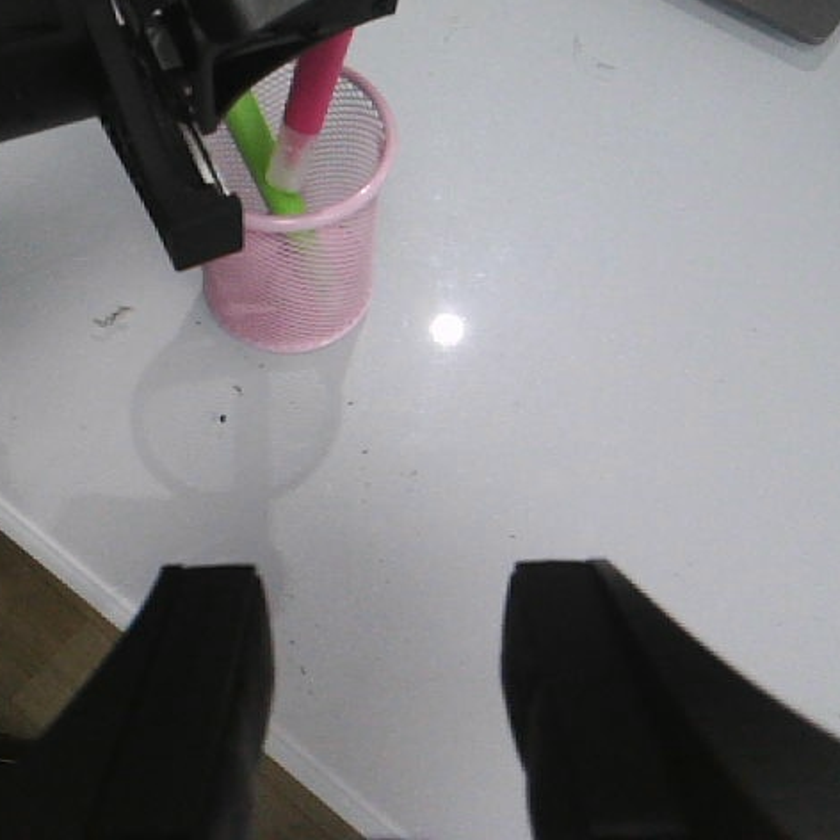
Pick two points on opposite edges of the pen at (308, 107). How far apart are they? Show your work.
Physical size ≈ 1.4 cm
Opposite edges: (286, 100), (327, 113)
Size in the image = √((327 - 286)² + (113 - 100)²) = 43 px
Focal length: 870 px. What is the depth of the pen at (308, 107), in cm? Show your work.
Distance = focal length × physical size / size in the image = 870 × 1.4 / 43 = 28.3 cm
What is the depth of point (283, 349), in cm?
40.1
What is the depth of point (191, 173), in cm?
22.2
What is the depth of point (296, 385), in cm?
39.7
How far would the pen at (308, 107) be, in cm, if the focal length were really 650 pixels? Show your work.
Distance = focal length × physical size / size in the image = 650 × 1.4 / 43 = 21.2 cm
